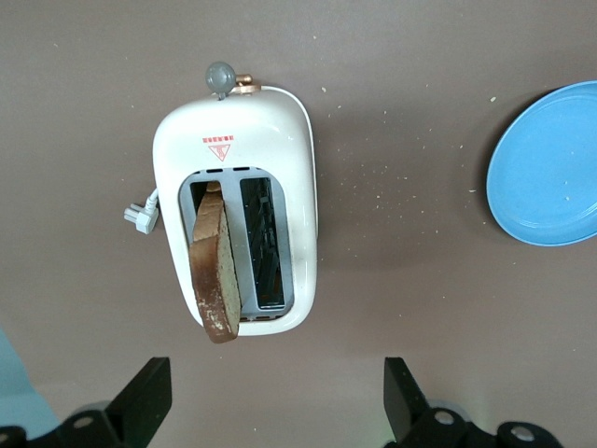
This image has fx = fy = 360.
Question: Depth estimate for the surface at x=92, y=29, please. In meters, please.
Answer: 0.393

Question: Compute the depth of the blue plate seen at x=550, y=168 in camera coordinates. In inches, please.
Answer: 17.4

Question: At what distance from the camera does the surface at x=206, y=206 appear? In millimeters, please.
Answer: 294

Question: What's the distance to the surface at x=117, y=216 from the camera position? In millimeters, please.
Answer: 480

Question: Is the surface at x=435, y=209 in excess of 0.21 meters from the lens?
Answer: Yes.

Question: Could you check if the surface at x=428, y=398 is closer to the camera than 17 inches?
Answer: No.

